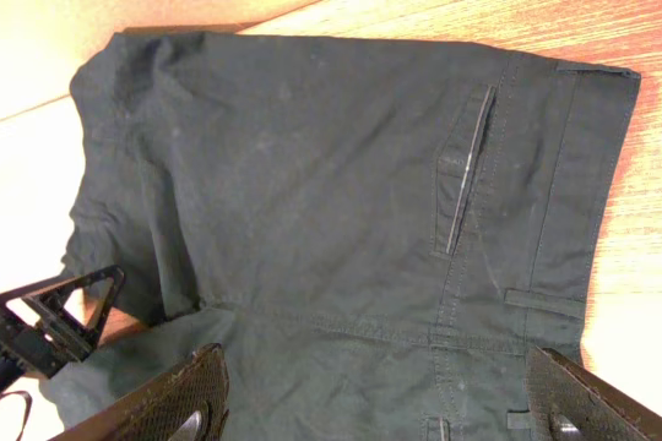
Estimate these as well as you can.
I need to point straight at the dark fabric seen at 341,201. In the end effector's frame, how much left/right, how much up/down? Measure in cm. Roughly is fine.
Left 4 centimetres, then down 5 centimetres

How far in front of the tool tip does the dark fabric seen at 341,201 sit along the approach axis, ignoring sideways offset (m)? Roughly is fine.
0.24 metres

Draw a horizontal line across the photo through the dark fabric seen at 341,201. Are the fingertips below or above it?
Below

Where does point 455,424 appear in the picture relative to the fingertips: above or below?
Below

